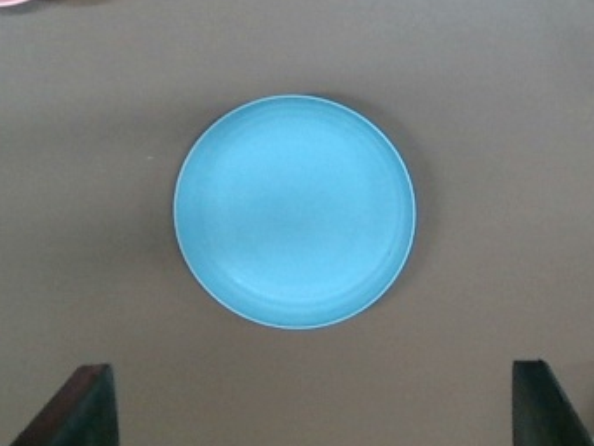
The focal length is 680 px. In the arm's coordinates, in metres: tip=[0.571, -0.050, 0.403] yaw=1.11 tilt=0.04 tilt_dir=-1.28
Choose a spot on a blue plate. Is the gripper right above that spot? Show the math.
Blue plate: pixel (297, 209)
Spot straight below the gripper: (359, 127)
Error right in the picture ~ -0.054 m
Error up in the picture ~ -0.071 m
Picture right, in the arm's axes = (cos(yaw), sin(yaw)) = (cos(1.11), sin(1.11)) = (0.445, 0.896)
Picture up, in the arm's axes = (-sin(yaw), cos(yaw)) = (-0.896, 0.445)
Move = error right * picture right + error up * picture up = -0.054 * (0.445, 0.896) + (-0.071) * (-0.896, 0.445) = (0.040, -0.080) m
Target = tip + move = (0.571, -0.050) + (0.040, -0.080) = (0.611, -0.130) m
Distance to move = sqrt(0.040**2 + (-0.080)**2) = 0.089 m
Lined up (within 0.02 m)? 0.089 >= 0.02, so no
